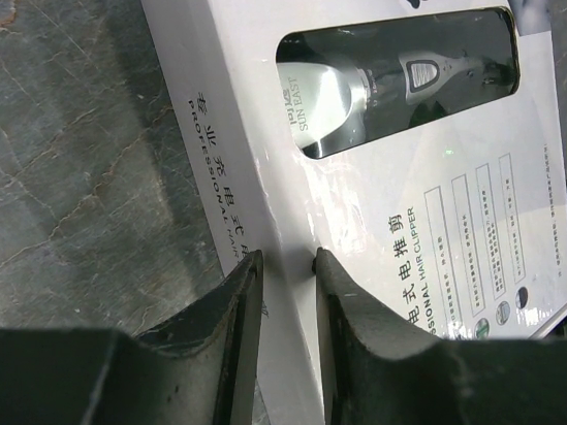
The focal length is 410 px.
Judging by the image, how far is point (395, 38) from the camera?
167 mm

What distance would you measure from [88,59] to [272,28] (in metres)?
0.08

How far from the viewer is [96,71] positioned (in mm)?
162

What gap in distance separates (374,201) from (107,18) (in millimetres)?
131

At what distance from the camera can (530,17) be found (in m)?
0.21

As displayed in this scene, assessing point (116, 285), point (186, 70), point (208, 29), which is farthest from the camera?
point (116, 285)

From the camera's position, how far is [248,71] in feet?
0.43

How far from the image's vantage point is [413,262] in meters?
0.18

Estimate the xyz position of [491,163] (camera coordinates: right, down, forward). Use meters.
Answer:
(0.106, -0.025, 0.202)

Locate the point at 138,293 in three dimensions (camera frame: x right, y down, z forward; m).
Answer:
(-0.063, 0.035, 0.177)

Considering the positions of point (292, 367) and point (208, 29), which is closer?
point (208, 29)

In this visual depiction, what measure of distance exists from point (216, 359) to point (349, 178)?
103 millimetres

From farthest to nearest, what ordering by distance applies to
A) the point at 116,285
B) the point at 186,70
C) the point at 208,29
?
1. the point at 116,285
2. the point at 186,70
3. the point at 208,29

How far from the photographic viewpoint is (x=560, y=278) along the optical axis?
0.25m

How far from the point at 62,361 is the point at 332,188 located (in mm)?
125

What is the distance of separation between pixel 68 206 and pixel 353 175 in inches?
4.43

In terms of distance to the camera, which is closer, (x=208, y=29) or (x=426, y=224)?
(x=208, y=29)

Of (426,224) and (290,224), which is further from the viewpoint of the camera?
(426,224)

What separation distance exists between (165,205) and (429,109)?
12.5 centimetres

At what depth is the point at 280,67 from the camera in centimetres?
13.8

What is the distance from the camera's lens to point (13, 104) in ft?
0.49

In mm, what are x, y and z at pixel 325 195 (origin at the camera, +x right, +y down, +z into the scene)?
(16, -6, 149)

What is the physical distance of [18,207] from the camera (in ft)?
0.50
